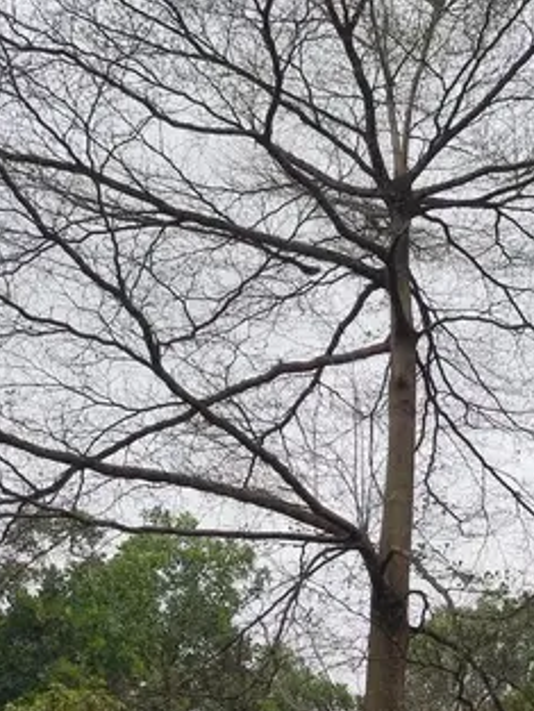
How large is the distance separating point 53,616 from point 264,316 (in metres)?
13.3

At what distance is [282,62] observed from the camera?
4513 millimetres

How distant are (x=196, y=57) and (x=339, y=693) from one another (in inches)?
116

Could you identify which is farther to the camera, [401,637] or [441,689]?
[441,689]

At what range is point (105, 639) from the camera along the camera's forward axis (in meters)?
18.4

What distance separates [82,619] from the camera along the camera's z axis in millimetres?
18258

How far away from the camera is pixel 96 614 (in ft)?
60.2

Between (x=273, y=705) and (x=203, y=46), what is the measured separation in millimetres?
2956

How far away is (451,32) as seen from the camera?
16.4 feet

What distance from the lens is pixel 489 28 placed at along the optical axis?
4878 millimetres

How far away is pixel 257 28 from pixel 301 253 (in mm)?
914

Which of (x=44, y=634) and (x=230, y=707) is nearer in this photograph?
(x=230, y=707)

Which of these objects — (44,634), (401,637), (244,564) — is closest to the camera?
(401,637)

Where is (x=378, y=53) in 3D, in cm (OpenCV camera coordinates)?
(41, -111, 493)

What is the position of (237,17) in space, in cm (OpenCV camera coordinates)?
(-10, -117, 462)

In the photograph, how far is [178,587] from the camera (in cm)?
1553

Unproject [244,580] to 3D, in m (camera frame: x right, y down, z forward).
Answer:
(-0.10, 1.05, 6.39)

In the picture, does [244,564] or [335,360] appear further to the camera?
[244,564]

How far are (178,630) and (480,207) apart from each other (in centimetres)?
448

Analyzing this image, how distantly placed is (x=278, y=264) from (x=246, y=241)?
0.71 ft

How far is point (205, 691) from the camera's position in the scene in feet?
16.6

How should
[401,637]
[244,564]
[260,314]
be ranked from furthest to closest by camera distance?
[244,564]
[260,314]
[401,637]

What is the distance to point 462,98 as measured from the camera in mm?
4975
